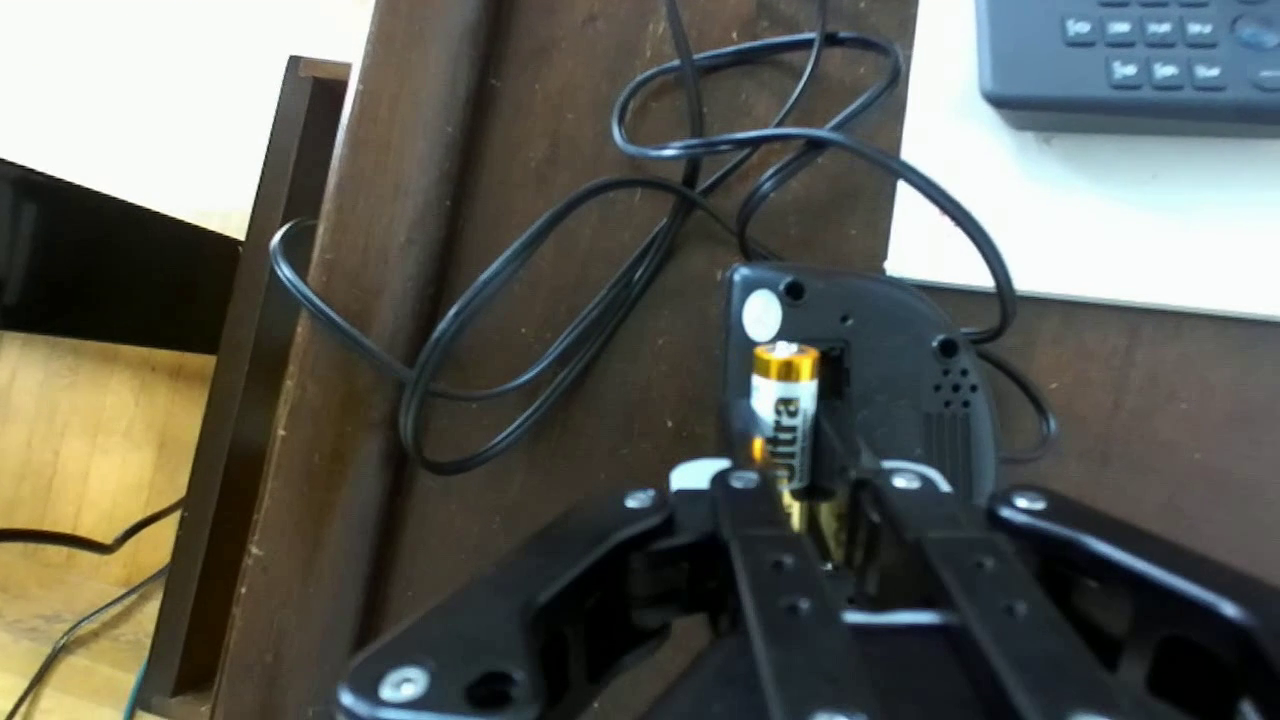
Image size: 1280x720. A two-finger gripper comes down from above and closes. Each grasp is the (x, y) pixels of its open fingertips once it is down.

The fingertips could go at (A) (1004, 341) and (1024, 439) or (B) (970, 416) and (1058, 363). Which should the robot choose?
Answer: B

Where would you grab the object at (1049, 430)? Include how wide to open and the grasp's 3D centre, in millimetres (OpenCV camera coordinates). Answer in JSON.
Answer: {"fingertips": [[975, 420], [1067, 376]], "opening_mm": 28, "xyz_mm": [106, 10, 207]}

